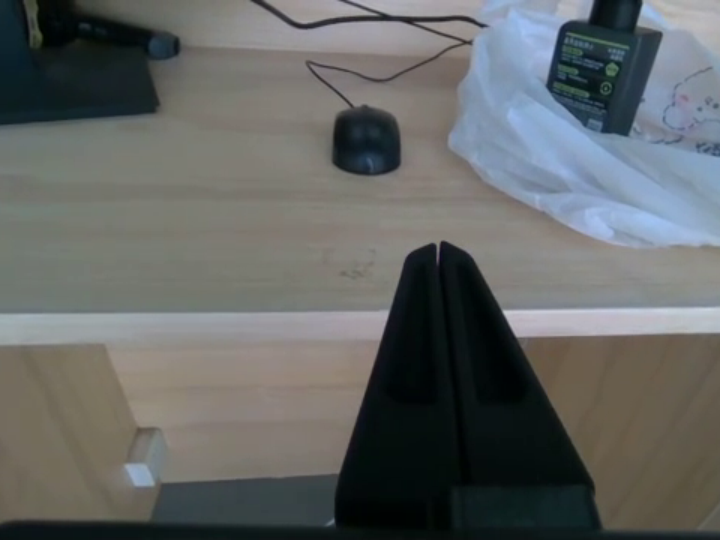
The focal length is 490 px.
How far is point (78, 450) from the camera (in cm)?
71.9
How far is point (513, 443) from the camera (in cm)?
6.7
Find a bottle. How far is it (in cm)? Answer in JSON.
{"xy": [605, 54], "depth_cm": 32.5}
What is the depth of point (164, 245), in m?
0.263
